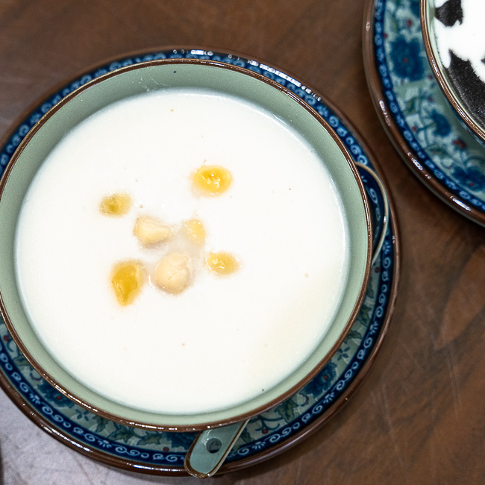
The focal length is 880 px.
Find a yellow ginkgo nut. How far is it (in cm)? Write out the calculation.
Position in the image: (127, 280)
Edge pixels: (122, 305), (131, 261)
Size in the image = sqrt((131 - 122)**2 + (305 - 261)**2) = 45 px
Real size ~ 1.4 cm
Depth = focal length * real size / size in the image = 880 * 1.4 / 45 = 27.4 cm
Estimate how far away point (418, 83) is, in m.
0.322
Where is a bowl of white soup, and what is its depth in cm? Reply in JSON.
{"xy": [180, 245], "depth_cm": 29.0}
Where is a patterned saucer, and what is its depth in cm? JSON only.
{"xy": [171, 443], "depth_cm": 30.2}
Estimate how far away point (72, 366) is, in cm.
28.5
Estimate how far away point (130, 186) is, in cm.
29.5
